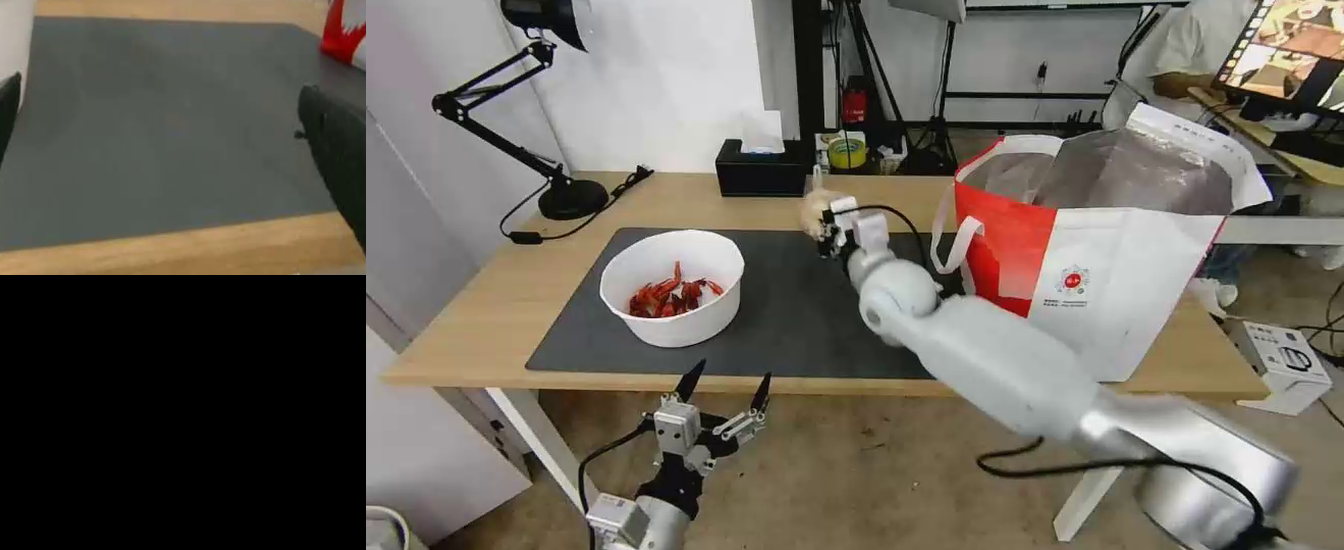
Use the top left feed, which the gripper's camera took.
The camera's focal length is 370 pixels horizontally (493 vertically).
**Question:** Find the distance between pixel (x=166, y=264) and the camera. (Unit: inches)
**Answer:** 8.2 in.

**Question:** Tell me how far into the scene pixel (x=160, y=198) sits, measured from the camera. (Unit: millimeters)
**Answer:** 244 mm.

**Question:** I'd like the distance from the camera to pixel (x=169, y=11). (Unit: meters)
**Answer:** 0.650 m.

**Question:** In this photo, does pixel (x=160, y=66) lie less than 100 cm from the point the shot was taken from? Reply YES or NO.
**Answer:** YES.

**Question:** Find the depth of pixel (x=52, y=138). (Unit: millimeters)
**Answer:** 271 mm.

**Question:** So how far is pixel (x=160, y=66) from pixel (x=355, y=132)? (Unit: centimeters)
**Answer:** 33.1 cm.

